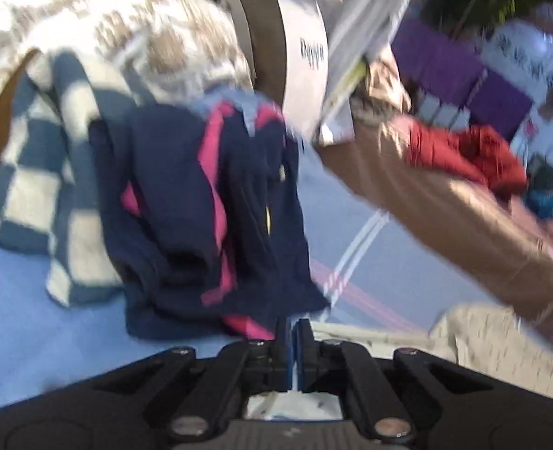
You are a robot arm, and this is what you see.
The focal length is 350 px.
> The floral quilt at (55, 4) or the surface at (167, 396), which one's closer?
The surface at (167, 396).
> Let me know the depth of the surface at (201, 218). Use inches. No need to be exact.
Approx. 9 inches.
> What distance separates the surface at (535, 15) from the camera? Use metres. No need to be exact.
Approx. 2.33 metres.
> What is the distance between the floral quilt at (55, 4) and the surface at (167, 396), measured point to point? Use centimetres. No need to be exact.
Approx. 49 centimetres.
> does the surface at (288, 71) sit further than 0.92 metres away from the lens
Nope.
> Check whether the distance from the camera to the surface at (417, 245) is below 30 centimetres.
Nope.
